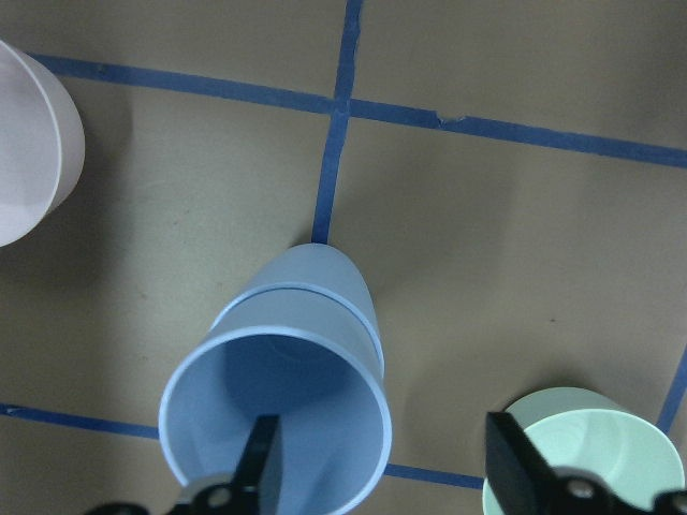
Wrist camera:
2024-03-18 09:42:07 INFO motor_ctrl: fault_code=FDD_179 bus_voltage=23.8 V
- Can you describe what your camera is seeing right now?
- I see several pastel-coloured cups on a tan surface marked with lines of blue tape, with the dark fingers of my gripper at the bottom edge.
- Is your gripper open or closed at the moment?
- It's open.
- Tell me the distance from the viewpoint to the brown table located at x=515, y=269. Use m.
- Approximately 0.305m.
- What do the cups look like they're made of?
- They look like they're made of plastic.
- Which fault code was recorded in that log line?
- FDD_179
